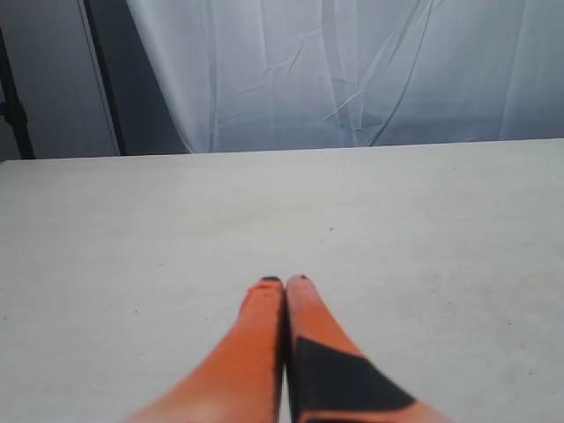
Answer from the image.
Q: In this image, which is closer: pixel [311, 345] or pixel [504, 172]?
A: pixel [311, 345]
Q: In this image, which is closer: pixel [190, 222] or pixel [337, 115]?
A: pixel [190, 222]
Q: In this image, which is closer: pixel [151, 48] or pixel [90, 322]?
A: pixel [90, 322]
